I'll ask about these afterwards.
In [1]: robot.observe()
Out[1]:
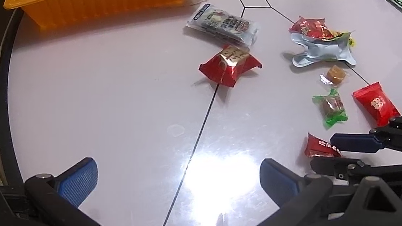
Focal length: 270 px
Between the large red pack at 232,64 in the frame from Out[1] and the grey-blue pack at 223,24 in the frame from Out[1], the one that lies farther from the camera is the grey-blue pack.
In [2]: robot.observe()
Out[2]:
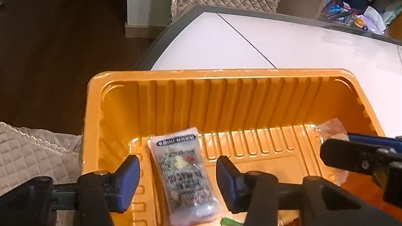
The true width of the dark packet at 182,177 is 3.8 cm.
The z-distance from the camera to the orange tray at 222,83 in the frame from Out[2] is 23.6 cm.
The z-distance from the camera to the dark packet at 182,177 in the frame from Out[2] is 21.7 cm.
